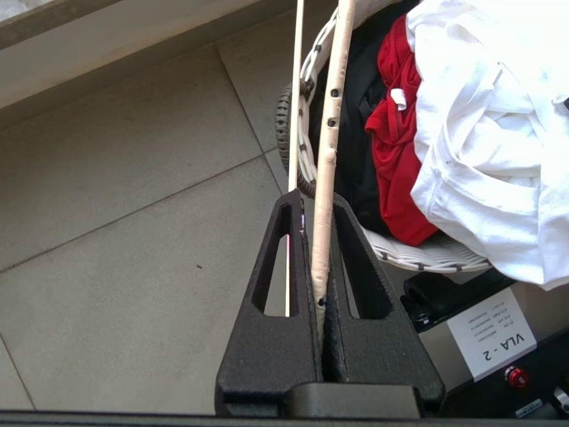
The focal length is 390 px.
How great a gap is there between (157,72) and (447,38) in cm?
54.3

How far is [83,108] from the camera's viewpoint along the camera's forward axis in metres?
0.714

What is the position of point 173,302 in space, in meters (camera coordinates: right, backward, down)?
(-0.211, -0.731, 0.168)

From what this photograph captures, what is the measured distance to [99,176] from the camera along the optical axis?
71.9 centimetres

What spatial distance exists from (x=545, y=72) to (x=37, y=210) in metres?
0.788

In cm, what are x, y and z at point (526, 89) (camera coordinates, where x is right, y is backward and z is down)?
(21.0, -34.0, -10.7)

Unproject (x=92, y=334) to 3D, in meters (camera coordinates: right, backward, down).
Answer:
(-0.361, -0.718, 0.227)

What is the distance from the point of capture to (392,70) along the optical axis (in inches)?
17.38

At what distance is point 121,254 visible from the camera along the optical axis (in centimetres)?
72.3

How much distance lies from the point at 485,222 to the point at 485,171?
0.053 m

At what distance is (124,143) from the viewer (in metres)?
0.722

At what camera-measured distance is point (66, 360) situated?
0.714m

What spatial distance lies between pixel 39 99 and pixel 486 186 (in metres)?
0.702

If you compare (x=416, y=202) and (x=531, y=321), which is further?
(x=531, y=321)

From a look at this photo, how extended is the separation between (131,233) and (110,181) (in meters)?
0.105

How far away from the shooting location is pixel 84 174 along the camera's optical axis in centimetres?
71.6

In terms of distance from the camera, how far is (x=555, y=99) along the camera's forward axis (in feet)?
1.106

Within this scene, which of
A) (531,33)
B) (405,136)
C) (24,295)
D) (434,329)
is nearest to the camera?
(531,33)

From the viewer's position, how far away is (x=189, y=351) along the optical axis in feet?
2.406

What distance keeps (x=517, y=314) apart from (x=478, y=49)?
0.361 meters

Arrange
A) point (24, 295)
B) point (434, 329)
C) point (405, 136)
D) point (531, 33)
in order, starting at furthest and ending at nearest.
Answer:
point (24, 295)
point (434, 329)
point (405, 136)
point (531, 33)

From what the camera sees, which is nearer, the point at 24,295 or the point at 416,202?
the point at 416,202

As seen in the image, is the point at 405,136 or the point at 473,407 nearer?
the point at 405,136
